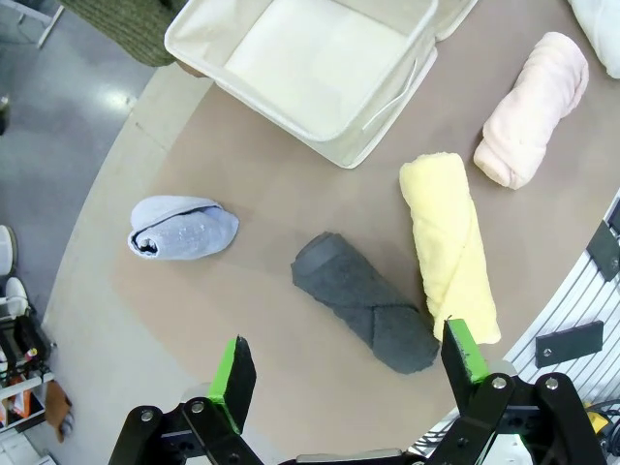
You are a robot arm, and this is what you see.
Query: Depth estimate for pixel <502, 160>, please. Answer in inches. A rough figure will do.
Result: Estimated at 14 inches.
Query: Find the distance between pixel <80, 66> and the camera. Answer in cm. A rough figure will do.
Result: About 180 centimeters.
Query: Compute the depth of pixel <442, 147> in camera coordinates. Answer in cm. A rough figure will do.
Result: About 43 centimeters.
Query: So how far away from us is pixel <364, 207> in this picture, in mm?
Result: That's 463 millimeters.
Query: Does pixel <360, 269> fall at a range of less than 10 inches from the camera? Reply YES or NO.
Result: NO.
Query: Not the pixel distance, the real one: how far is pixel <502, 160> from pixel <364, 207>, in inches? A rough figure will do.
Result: I get 7 inches.
